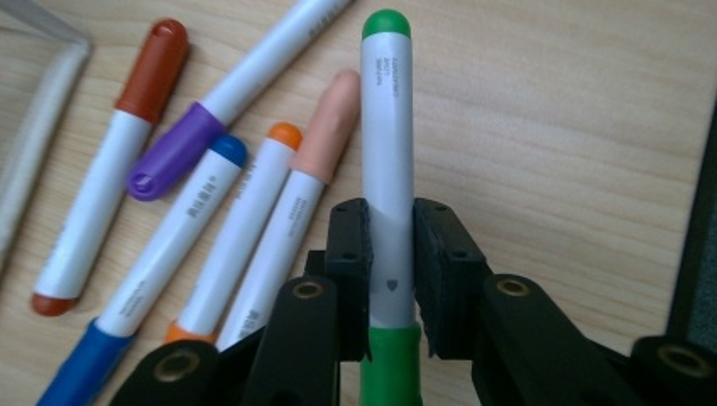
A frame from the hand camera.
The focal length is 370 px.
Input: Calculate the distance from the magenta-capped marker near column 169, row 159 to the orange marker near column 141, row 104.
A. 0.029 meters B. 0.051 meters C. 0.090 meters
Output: A
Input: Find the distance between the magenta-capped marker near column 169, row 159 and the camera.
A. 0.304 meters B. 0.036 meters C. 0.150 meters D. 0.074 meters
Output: C
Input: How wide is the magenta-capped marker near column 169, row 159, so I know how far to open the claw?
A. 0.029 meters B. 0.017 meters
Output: B
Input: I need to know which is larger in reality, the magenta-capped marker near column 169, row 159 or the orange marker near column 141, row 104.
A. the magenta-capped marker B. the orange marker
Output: B
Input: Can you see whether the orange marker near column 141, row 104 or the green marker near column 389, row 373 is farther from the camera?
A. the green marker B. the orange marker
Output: B
